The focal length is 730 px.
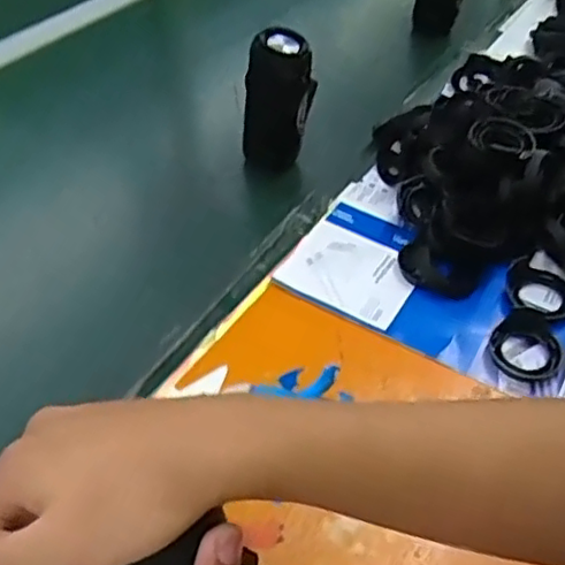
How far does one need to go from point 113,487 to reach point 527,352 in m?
0.411

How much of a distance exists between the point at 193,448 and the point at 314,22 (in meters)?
1.046

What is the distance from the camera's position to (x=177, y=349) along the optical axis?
630 mm

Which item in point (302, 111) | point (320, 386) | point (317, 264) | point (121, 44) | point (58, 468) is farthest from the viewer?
point (121, 44)

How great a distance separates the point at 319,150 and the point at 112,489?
982 mm

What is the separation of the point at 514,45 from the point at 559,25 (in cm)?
8.8

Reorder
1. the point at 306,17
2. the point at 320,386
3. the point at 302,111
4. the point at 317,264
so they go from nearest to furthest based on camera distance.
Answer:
the point at 320,386
the point at 317,264
the point at 302,111
the point at 306,17

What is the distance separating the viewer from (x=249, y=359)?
0.608 meters

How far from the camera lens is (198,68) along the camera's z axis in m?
1.388

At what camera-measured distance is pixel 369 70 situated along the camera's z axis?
1.142 m

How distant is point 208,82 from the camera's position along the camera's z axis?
1.405 meters

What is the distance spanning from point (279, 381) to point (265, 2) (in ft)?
2.830

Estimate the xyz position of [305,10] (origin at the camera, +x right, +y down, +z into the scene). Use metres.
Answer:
(0.040, -0.471, 1.248)

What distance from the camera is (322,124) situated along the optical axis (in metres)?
1.213

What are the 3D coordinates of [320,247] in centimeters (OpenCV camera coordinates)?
(3.7, -3.4, 71.4)

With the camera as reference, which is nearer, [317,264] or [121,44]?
[317,264]

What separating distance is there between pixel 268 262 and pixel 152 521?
39.7cm

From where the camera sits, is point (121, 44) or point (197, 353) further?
point (121, 44)

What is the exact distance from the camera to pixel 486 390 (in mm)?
596

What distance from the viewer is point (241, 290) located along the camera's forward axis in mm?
679

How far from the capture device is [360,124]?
1196 mm

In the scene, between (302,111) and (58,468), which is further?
(302,111)

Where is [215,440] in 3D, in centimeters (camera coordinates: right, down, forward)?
(-3.0, 7.1, 33.3)
